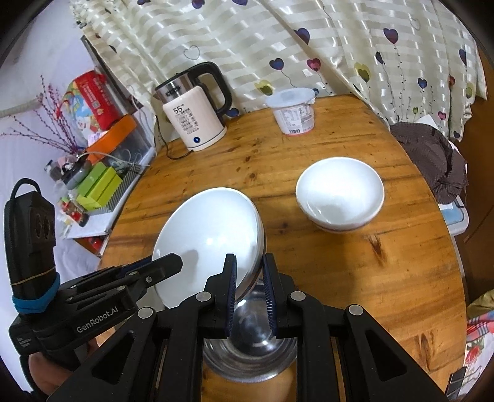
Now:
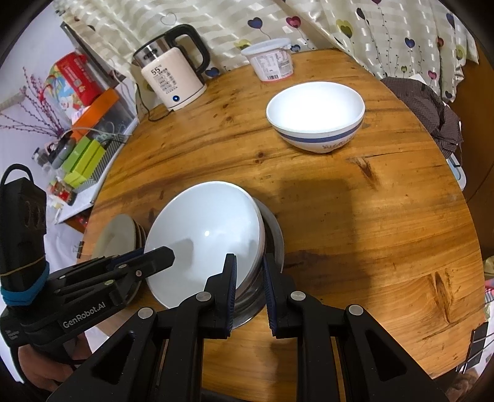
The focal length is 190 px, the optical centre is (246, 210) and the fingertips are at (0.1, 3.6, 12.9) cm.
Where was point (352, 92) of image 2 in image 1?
[374, 172]
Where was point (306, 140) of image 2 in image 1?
[331, 224]
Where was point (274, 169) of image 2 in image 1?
[296, 242]
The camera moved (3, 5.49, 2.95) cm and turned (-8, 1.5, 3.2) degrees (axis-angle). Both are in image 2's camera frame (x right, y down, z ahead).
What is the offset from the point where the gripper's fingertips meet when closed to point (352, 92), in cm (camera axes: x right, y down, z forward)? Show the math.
Same point in image 1: (374, 172)
Lens distortion: too large to triangulate
Depth ≈ 16.2 cm
Right of the camera ≈ 12.2 cm
Down from the camera ≈ -13.5 cm
From the fingertips = (right, down, depth) − fingertips = (12.2, -13.5, 16.2) − (0.1, 3.6, 12.9) = (12.1, -17.1, 3.3) cm
Would the fingertips close on that exact spot? no
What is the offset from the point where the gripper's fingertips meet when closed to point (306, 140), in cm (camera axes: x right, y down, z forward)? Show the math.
Same point in image 1: (331, 224)
Lens distortion: too large to triangulate
Depth ≈ 16.5 cm
Right of the camera ≈ 5.7 cm
Down from the camera ≈ -6.6 cm
From the fingertips = (right, down, depth) − fingertips = (5.7, -6.6, 16.5) − (0.1, 3.6, 12.9) = (5.6, -10.2, 3.6) cm
Would the fingertips close on that exact spot? no
